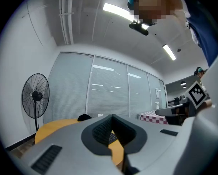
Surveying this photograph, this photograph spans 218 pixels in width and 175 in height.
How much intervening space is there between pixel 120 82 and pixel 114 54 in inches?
44.44

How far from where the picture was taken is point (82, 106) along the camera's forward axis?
3.675ft

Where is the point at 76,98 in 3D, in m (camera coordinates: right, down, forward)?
(-0.750, 0.241, 1.124)

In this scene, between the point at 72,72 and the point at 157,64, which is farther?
the point at 157,64

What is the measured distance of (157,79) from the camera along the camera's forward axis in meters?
2.60

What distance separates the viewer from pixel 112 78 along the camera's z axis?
1.54 m

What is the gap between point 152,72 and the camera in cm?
248.9

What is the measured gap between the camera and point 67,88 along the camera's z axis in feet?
3.63

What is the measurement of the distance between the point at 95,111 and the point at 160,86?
390.0cm

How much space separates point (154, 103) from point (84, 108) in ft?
9.06

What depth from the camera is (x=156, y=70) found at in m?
2.83

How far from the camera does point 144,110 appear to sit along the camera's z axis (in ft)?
5.47

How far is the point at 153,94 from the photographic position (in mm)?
2074

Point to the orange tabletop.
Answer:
(57, 125)

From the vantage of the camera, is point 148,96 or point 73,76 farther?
point 148,96

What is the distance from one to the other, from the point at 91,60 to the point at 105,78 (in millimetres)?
706

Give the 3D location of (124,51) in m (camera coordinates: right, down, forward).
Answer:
(0.693, -1.590, 2.112)

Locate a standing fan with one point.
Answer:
[35, 98]

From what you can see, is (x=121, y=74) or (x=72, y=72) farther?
(x=121, y=74)
